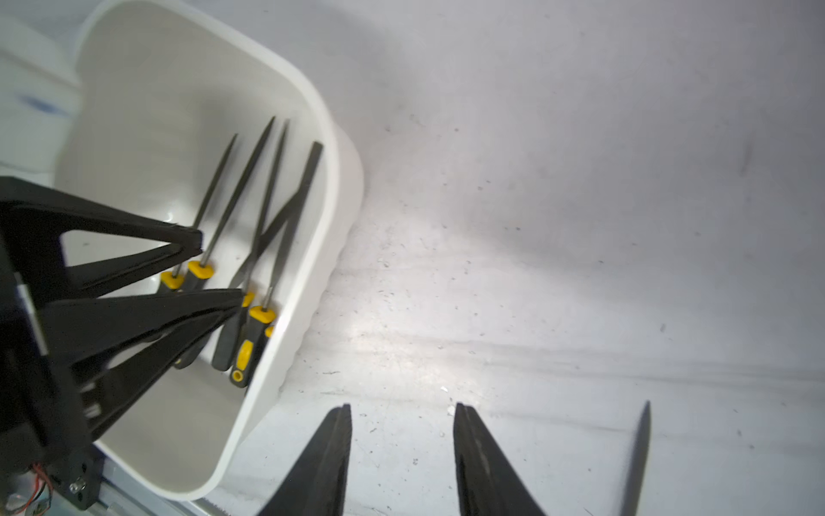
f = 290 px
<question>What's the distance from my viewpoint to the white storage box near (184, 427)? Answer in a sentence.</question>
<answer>The white storage box near (184, 427) sits 0.209 meters from the camera.</answer>
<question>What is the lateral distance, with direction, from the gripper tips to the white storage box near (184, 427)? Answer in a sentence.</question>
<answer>The left/right displacement of the white storage box near (184, 427) relative to the tool tip is 0.160 meters to the left.</answer>
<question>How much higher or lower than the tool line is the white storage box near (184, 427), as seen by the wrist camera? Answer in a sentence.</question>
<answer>From the hand camera's perspective, the white storage box near (184, 427) is offset from the gripper centerline by 0.107 meters down.</answer>
